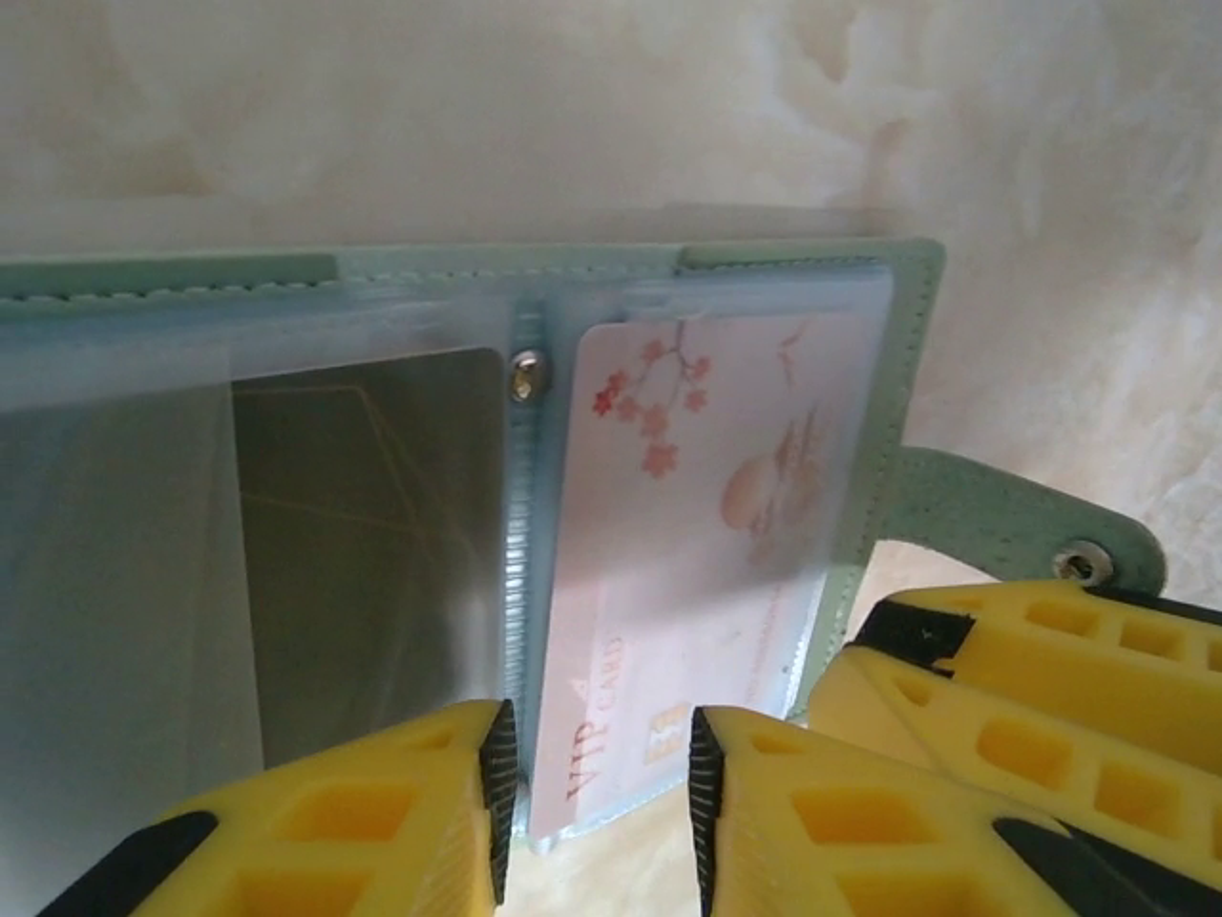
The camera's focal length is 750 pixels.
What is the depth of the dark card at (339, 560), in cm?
9.2
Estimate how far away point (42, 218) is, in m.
0.06
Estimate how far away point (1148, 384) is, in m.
0.22
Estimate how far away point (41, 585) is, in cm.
6.9
